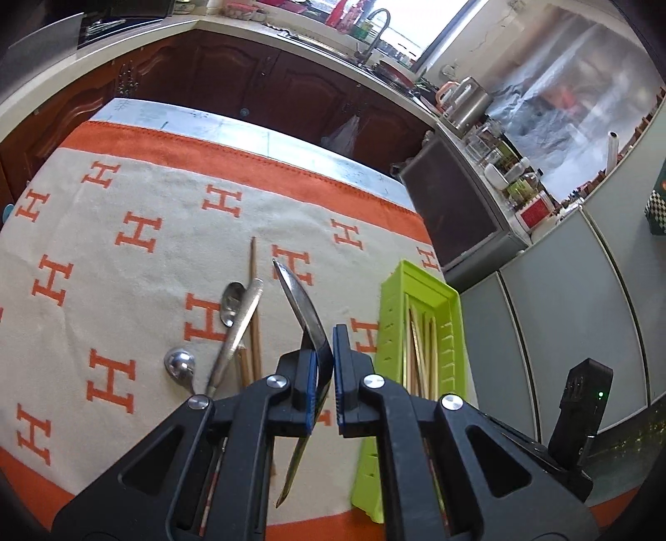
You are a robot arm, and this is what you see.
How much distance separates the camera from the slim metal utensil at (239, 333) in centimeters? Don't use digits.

twenty centimetres

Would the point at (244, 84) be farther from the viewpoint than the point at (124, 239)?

yep

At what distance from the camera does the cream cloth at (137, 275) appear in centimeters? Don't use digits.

nineteen centimetres

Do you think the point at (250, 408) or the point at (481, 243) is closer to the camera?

the point at (250, 408)

